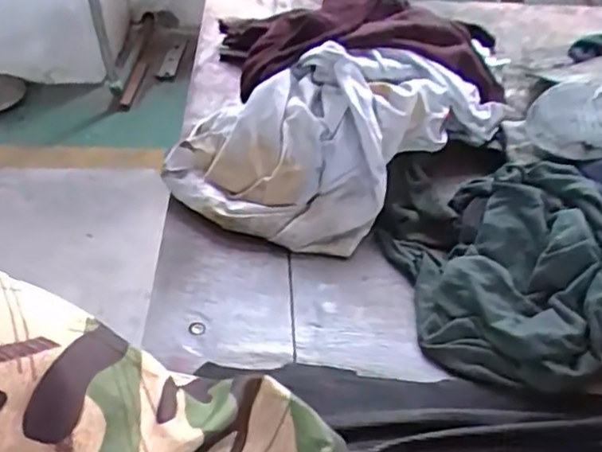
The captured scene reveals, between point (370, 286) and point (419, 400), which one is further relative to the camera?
point (370, 286)

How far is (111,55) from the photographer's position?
1738mm

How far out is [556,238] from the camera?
468 mm

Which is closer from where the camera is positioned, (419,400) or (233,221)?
(419,400)

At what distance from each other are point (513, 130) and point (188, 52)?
1863 mm

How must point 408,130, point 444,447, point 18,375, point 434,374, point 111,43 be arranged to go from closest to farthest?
point 18,375 → point 444,447 → point 434,374 → point 408,130 → point 111,43

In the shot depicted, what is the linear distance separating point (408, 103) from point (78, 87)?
1.53 metres

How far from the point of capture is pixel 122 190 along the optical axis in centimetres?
170.0

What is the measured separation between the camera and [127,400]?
0.815 ft

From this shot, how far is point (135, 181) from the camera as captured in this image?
1.68 metres

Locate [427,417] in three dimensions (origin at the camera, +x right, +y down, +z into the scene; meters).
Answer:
(0.079, 0.120, 0.390)

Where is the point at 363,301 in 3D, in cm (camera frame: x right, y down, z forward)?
(4.8, 5.8, 47.4)

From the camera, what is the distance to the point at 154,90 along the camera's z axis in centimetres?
175.0

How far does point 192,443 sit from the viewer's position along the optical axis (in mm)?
240

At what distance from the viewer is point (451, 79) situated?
2.012 ft

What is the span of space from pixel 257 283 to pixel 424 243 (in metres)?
0.14

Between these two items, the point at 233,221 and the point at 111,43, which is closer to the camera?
the point at 233,221

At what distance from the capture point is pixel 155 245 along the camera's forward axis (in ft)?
5.73

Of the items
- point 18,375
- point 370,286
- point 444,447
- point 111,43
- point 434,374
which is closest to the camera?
point 18,375

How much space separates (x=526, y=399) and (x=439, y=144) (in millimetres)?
269

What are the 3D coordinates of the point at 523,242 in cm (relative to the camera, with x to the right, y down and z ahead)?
(17.6, 1.3, 49.1)

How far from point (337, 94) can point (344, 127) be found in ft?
0.10

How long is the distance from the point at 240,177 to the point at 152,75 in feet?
5.18
